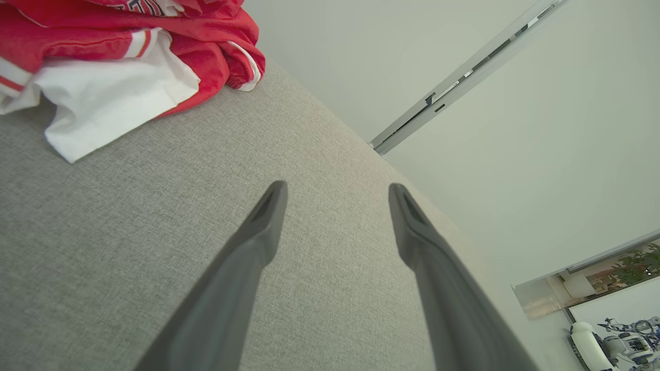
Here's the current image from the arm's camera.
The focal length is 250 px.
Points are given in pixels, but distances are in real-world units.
A straight line from pixel <277, 297> to pixel <319, 87> would be 721 mm long.
Of the two, pixel <67, 346> and pixel <572, 228>, the farther is pixel <572, 228>.
The straight-line distance between pixel <139, 85> and pixel <67, 346> is 161 mm.
A string stretched from pixel <316, 342> to pixel <530, 188> would measure 1071 mm.
